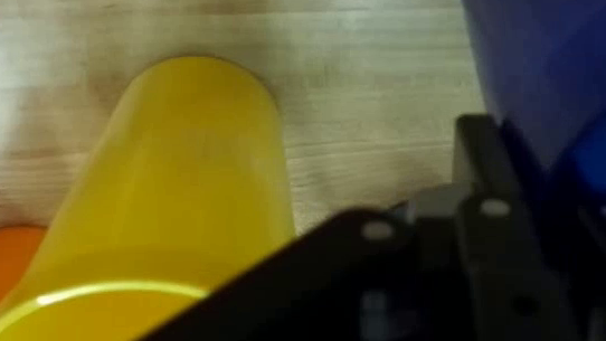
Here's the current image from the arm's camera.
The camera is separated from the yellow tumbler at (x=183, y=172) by 220 mm.
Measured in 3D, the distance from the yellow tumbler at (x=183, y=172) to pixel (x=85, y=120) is 101 mm.
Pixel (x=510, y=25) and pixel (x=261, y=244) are 82 mm apart.
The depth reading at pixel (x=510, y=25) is 173 mm.
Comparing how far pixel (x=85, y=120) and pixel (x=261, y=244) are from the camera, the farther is pixel (x=85, y=120).
